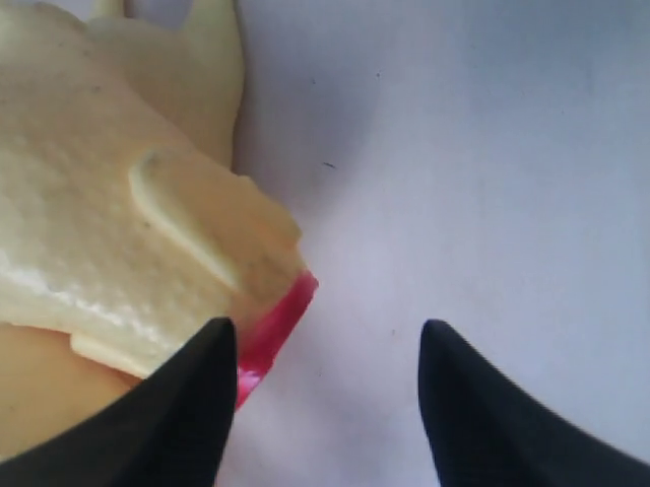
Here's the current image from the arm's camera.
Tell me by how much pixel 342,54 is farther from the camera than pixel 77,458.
16.8 cm
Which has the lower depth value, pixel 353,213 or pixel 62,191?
pixel 62,191
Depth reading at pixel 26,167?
12.3 cm
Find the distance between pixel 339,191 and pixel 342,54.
6.4 cm
